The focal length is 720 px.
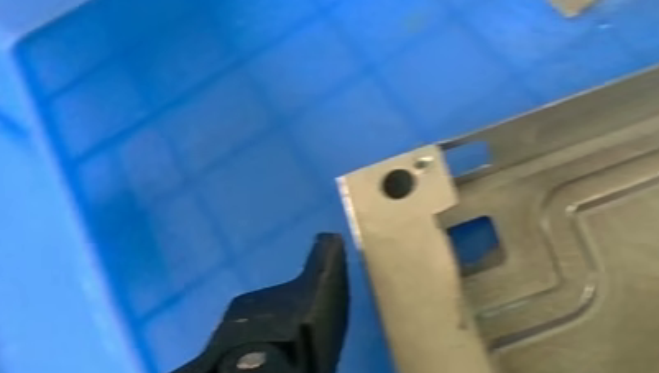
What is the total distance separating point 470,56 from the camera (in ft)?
0.702

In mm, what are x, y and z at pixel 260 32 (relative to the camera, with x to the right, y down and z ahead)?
(-21, -50, 245)

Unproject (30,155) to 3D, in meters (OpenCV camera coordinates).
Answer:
(-0.089, -0.009, 0.238)

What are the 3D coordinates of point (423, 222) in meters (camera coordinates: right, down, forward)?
(0.021, 0.008, 0.161)

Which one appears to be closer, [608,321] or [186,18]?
[608,321]

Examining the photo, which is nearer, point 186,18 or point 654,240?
point 654,240

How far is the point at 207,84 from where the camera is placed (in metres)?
0.241

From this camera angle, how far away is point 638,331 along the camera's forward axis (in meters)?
0.158

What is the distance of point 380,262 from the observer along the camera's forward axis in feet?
0.523

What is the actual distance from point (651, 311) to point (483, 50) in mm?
94

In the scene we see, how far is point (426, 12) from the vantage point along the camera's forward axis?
0.227m

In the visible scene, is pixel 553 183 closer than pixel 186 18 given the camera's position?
Yes

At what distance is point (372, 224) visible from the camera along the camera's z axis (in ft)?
0.538

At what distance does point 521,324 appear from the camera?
6.56 inches

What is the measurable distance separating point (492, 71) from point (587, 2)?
0.123 ft

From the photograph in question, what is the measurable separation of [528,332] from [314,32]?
0.123 metres

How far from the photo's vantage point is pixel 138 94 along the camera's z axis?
24.9cm

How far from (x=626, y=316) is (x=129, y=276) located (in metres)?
0.139

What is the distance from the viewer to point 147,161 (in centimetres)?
23.5

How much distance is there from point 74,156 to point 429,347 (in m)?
0.146

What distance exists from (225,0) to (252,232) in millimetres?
90
